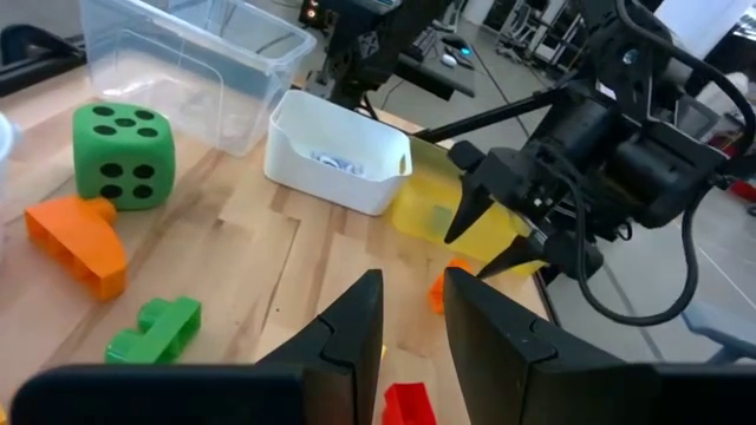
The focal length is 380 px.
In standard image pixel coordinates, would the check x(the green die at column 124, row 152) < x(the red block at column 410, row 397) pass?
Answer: yes
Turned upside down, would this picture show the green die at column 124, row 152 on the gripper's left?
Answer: no
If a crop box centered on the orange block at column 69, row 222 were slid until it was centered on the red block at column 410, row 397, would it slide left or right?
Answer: right
